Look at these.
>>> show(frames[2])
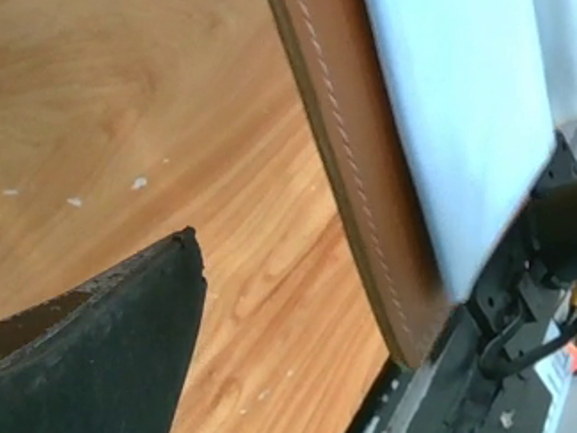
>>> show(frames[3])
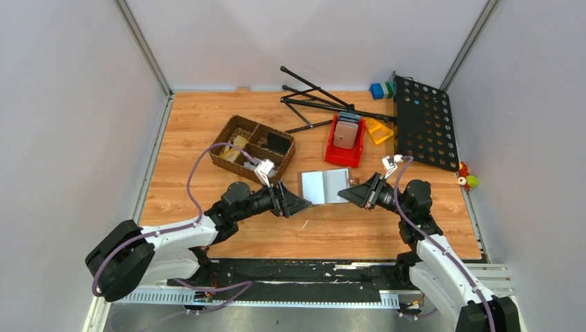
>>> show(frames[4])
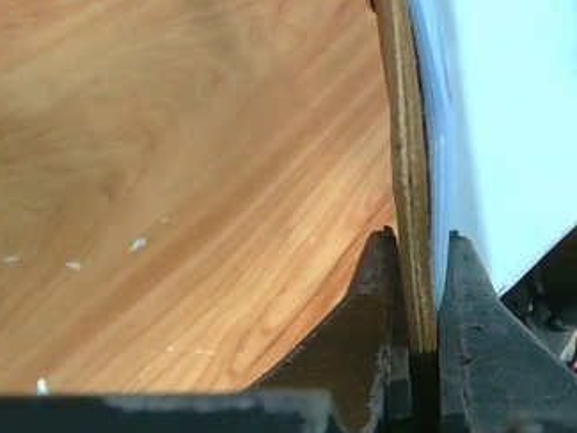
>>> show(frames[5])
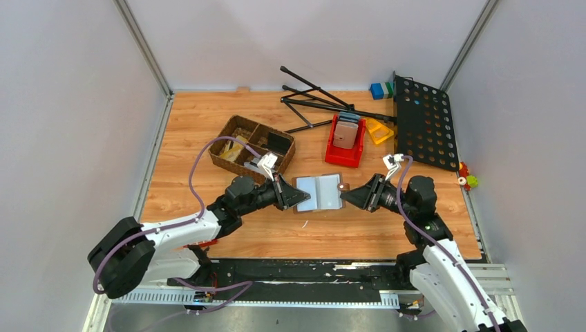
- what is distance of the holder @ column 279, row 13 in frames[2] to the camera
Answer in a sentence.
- The depth of the holder @ column 279, row 13 in frames[2] is 0.105 m.
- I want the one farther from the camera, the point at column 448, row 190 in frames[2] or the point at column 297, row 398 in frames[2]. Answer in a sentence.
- Between the point at column 448, row 190 in frames[2] and the point at column 297, row 398 in frames[2], the more distant from the lens is the point at column 297, row 398 in frames[2].
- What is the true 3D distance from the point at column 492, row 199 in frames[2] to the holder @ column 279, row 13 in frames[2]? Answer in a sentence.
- The estimated distance from the holder @ column 279, row 13 in frames[2] to the point at column 492, row 199 in frames[2] is 0.064 m.
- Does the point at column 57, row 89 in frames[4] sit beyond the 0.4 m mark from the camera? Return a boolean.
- False
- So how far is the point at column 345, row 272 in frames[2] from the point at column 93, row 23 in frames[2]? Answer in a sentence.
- The point at column 345, row 272 in frames[2] and the point at column 93, row 23 in frames[2] are 0.152 m apart.
